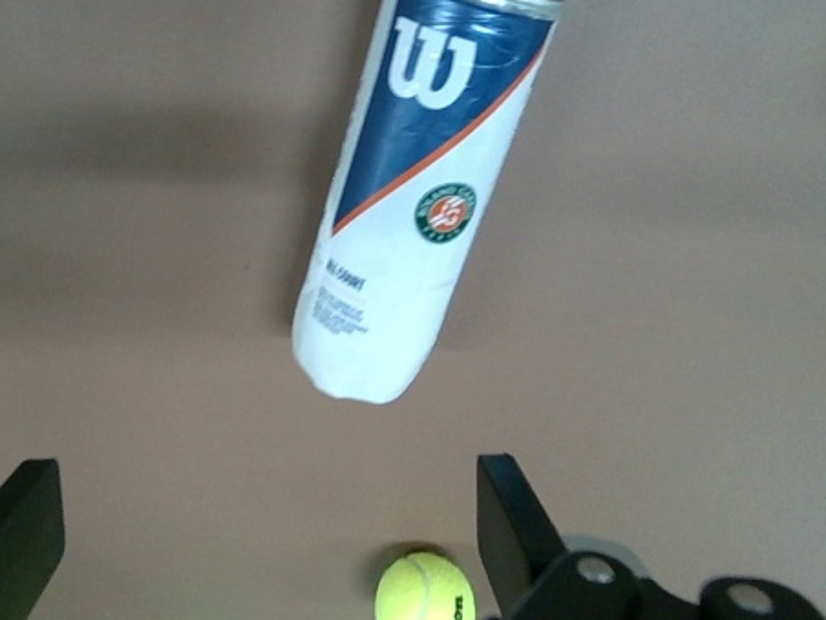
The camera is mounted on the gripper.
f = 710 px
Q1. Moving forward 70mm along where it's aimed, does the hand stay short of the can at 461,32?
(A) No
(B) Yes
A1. (B) Yes

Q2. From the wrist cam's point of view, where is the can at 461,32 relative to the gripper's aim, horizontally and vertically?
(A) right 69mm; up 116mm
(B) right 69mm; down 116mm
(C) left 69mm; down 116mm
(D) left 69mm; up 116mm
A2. (A) right 69mm; up 116mm

